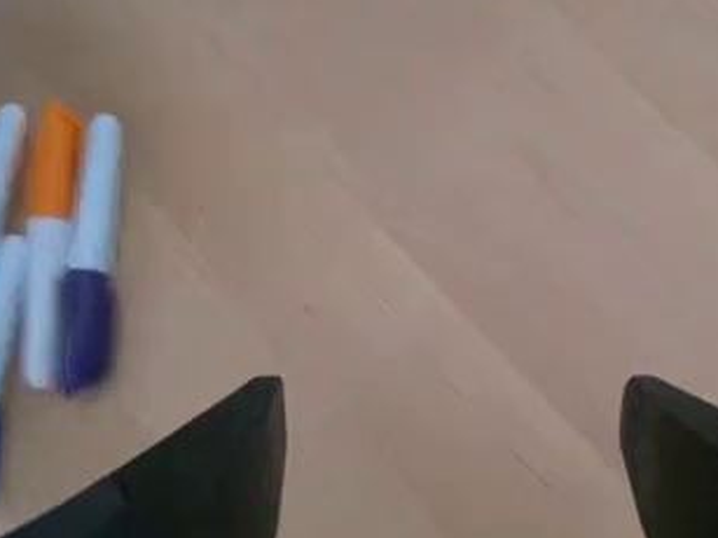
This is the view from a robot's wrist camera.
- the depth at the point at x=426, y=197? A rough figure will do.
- 24cm.
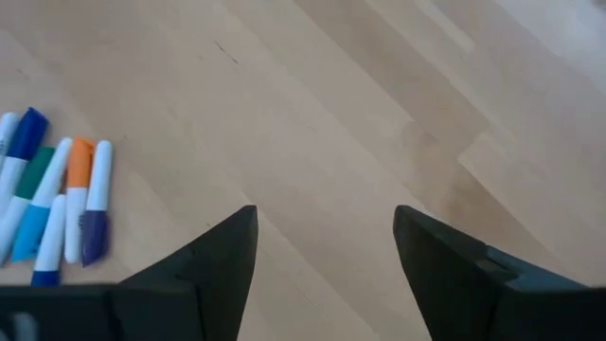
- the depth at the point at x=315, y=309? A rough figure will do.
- 22cm.
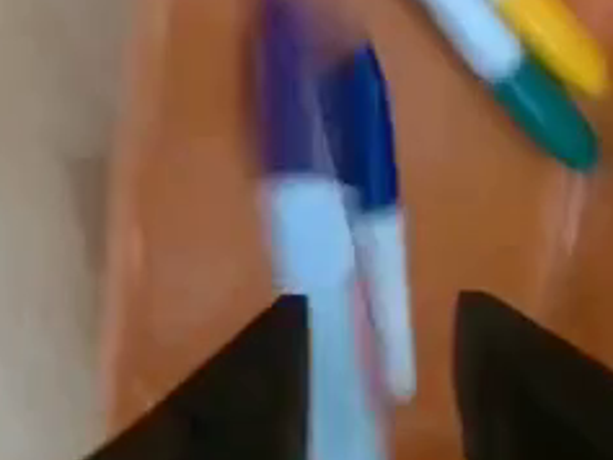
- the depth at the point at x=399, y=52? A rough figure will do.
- 18cm.
